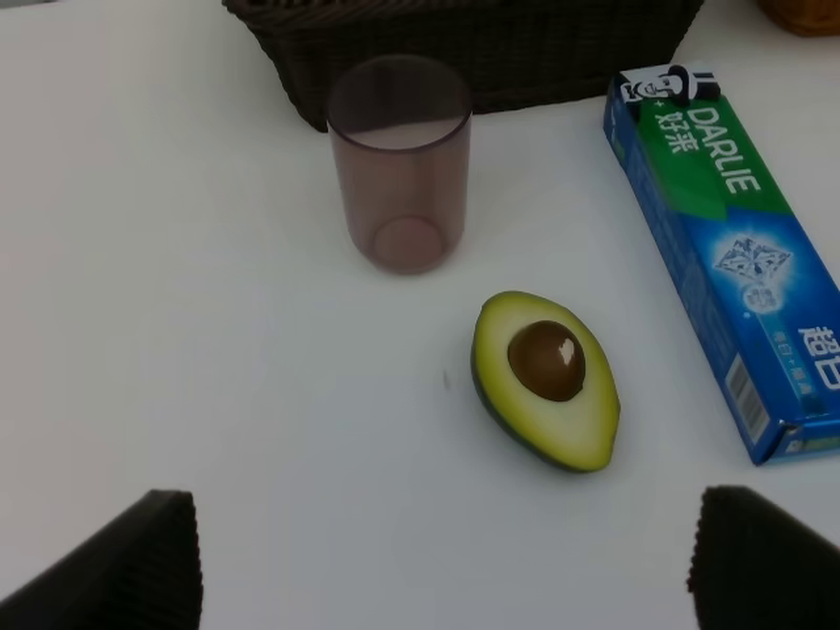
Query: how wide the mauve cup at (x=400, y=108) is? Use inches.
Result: That'd be about 2.5 inches.
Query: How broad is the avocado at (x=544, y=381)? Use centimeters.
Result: Close to 8.1 centimeters.
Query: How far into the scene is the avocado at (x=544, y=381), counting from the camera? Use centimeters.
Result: Somewhere near 34.7 centimeters.
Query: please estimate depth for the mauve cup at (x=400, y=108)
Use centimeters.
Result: 39.0 centimeters.
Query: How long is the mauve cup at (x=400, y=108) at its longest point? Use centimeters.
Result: That's around 10.9 centimeters.
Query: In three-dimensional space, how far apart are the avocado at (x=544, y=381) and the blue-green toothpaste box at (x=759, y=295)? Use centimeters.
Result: Roughly 10.9 centimeters in a straight line.
